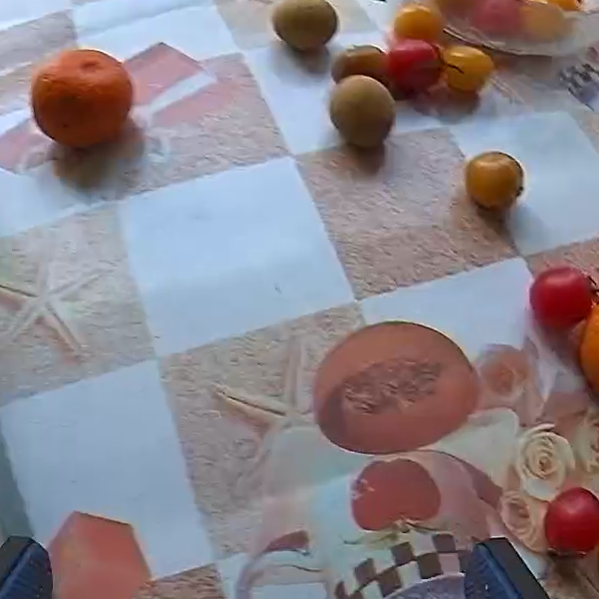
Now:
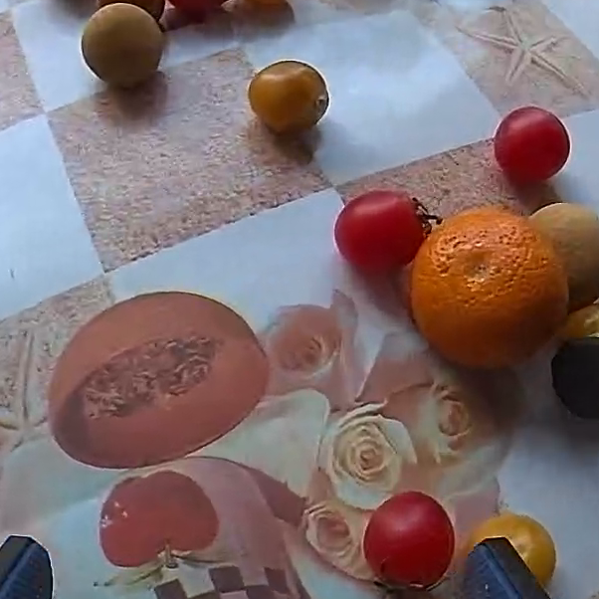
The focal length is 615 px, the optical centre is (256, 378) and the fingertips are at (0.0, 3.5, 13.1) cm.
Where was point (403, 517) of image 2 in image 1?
[572, 505]
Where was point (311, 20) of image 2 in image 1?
[496, 110]
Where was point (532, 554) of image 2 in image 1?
out of view
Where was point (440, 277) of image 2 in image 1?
out of view
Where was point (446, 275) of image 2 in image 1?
out of view
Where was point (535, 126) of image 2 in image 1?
out of view
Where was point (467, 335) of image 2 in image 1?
out of view
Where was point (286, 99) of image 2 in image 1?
[497, 184]
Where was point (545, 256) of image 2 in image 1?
out of view
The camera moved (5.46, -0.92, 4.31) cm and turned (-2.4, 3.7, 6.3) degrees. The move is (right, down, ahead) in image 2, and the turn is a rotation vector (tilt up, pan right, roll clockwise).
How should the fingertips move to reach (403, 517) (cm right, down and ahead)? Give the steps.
Same point in image 1: (572, 505)
Lens distortion: too large to triangulate
Depth by eye ≈ 12.1 cm
Right of the camera = (x − centre x) × depth ÷ focal length = (403 − 256) × 12.1 ÷ 615 = 2.9 cm
Down from the camera = (y − centre y) × depth ÷ focal length = (517 − 378) × 12.1 ÷ 615 = 2.7 cm
Offset = (right, down, depth) − fingertips = (2.9, 2.7, 12.1) − (0.0, 3.5, 13.1) = (2.9, -0.8, -1.0) cm
If I closed now, would that point be between the fingertips? maybe
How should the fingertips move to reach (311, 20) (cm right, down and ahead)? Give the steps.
Same point in image 1: (496, 110)
Lens distortion: too large to triangulate
Depth by eye ≈ 18.5 cm
Right of the camera ≈ 1.9 cm
Down from the camera ≈ -12.3 cm
Offset = (right, down, depth) − fingertips = (1.9, -12.3, 18.5) − (0.0, 3.5, 13.1) = (1.9, -15.8, 5.4) cm
If I closed now, would that point be between the fingertips? no
